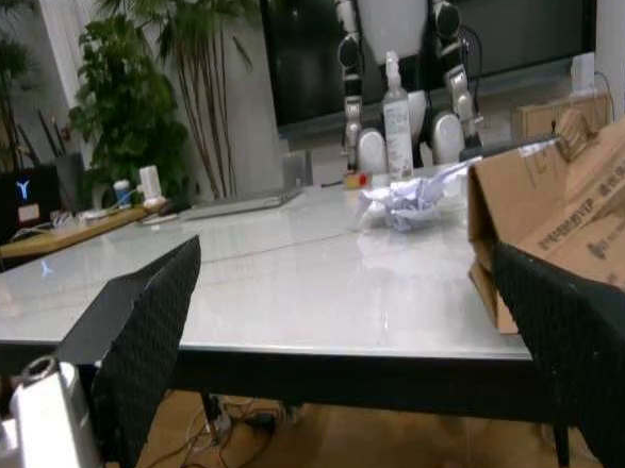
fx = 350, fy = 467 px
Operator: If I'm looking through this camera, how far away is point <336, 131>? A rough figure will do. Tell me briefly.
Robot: 2.6 metres or so.
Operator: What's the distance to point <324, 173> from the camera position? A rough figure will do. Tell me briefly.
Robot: Around 2.7 metres.
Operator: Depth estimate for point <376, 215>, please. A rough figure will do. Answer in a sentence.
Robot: That's 0.6 metres.
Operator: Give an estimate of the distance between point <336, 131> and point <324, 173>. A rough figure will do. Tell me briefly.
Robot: About 0.3 metres apart.
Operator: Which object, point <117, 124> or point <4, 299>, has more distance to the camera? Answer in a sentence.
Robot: Point <117, 124>, it's more distant.
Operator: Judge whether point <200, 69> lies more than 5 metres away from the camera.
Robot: nope
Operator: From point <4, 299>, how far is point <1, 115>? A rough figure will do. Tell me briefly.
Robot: About 3.6 metres apart.
